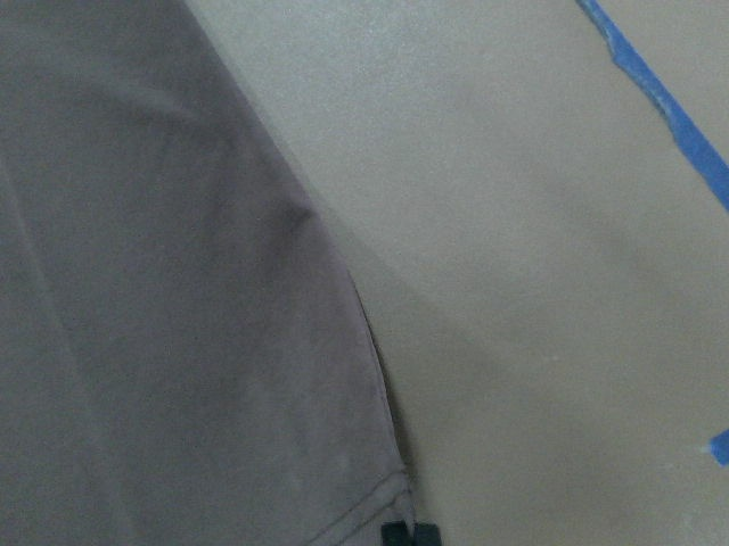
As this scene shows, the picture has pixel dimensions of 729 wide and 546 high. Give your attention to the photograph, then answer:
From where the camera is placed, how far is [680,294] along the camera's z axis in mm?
194

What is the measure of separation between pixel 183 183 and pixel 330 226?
0.233 feet

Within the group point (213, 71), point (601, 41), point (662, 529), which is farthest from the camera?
point (213, 71)

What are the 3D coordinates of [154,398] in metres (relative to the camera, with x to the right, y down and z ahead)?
(-0.090, 0.054, 0.224)

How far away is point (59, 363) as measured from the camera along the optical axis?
0.769 feet

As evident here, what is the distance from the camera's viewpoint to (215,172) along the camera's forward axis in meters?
0.233

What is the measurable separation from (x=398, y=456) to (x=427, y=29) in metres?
0.177

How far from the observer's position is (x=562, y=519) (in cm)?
19.2

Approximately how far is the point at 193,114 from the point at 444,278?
136 mm

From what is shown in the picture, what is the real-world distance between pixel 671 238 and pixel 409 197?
100mm

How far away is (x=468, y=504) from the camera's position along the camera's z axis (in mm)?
198

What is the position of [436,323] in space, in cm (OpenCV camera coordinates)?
(2.8, 2.1, 20.8)

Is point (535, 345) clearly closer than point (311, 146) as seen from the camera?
Yes

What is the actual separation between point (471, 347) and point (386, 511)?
69 millimetres

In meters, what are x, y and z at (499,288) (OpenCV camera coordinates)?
(0.052, 0.007, 0.206)

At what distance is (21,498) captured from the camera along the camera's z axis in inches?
9.04

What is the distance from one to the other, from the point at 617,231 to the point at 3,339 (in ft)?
0.884

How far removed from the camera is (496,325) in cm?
20.4

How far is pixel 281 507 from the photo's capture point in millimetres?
209

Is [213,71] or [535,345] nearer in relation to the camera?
[535,345]

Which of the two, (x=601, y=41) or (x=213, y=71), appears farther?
(x=213, y=71)

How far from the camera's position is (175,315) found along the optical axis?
8.96 inches

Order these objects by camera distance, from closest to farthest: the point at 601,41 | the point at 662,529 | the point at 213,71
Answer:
the point at 662,529, the point at 601,41, the point at 213,71
